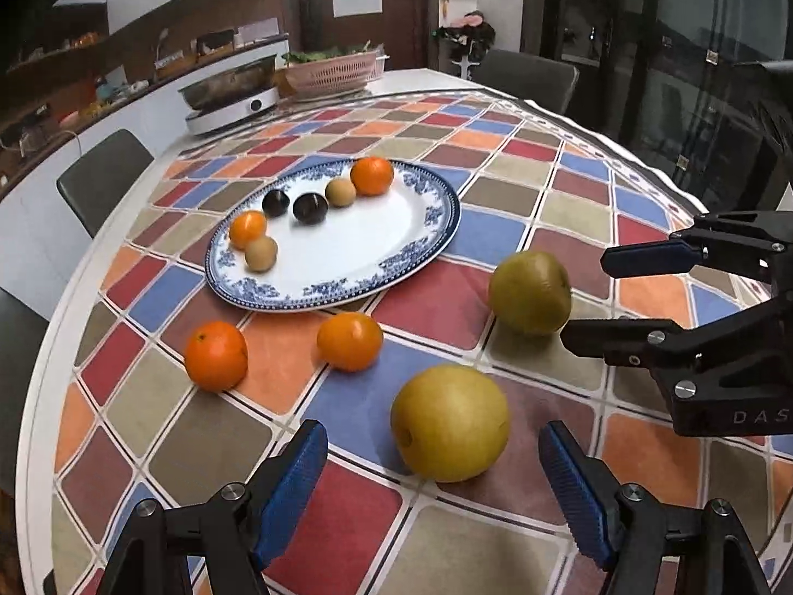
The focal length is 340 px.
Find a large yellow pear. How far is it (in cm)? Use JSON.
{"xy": [450, 415], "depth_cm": 11.7}
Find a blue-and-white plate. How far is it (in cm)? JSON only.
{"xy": [365, 247], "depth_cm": 23.8}
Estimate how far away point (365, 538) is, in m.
0.125
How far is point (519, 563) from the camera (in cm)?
11.8
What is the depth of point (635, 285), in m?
0.222
